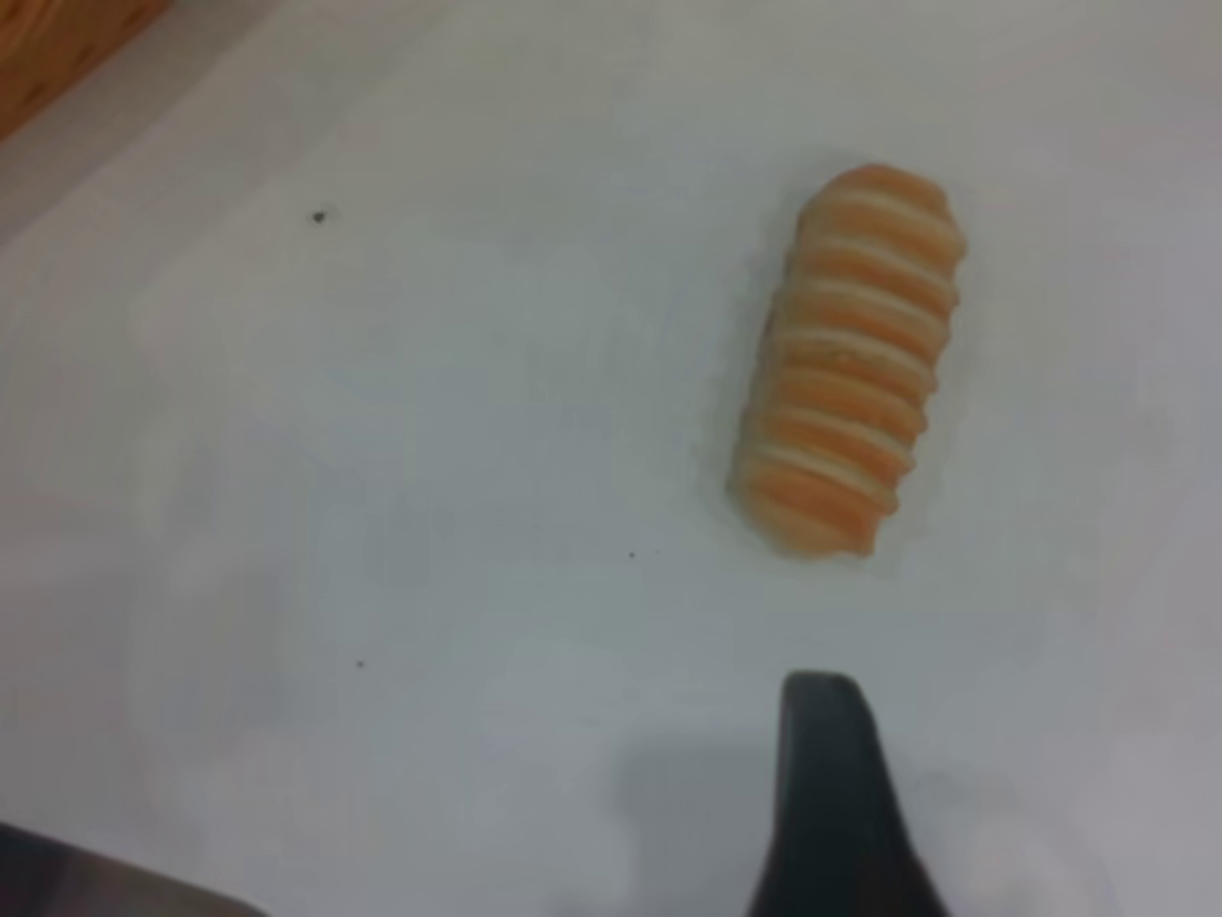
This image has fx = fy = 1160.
How much is the width of the bread at pixel (850, 363)? Give it in cm. Round it. Answer: 6
Find the depth of the basket at pixel (58, 50). Give it in cm. Round it. Answer: 42
What's the physical length of the bread at pixel (850, 363)? Give it in cm. Round it. Answer: 15
i need the depth for the bread at pixel (850, 363)
Give it in cm. Round it. Answer: 40
What's the length of the vector from the basket at pixel (58, 50) to the bread at pixel (850, 363)? Give it in cm. Round it. Answer: 30
